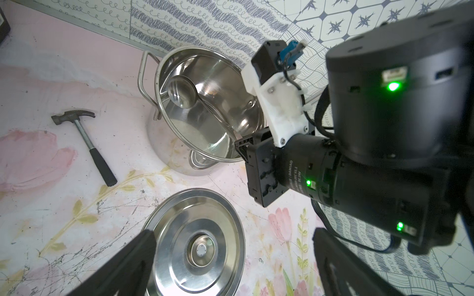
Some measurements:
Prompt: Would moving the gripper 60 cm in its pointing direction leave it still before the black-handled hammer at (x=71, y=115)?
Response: no

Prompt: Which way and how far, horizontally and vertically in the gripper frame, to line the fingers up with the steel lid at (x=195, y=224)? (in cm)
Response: left 9.2 cm, down 25.0 cm

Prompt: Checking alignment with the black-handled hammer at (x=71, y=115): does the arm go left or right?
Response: left

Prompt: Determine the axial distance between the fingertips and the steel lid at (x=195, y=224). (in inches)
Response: 8.3 in

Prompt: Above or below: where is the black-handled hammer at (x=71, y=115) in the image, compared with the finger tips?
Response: above

